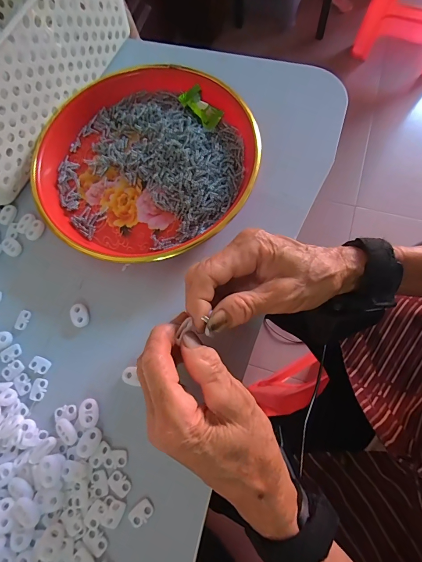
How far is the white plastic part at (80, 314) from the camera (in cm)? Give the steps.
Endpoints: (79, 303), (79, 328)
True size: about 2.3 cm
Size in the image = 328 - 303 = 25 px
Focal length: about 320 px
Distance from the camera = focal length * true size / size in the image = 320 * 2.3 / 25 = 29.4 cm
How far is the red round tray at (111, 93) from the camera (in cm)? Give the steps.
Endpoints: (31, 163), (259, 163)
True size: about 22.6 cm
Size in the image = 259 - 31 = 228 px
Distance from the camera = focal length * true size / size in the image = 320 * 22.6 / 228 = 31.7 cm
